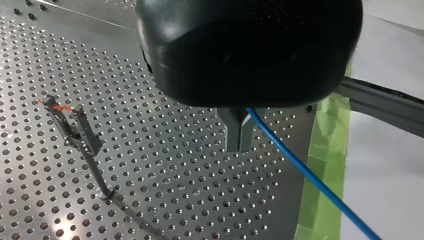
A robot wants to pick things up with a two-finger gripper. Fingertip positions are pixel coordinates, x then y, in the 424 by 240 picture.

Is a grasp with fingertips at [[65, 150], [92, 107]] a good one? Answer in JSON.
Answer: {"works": true}

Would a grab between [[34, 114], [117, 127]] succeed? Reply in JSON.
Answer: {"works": true}

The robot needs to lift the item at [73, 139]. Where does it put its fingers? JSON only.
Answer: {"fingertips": [[70, 100], [77, 154]]}

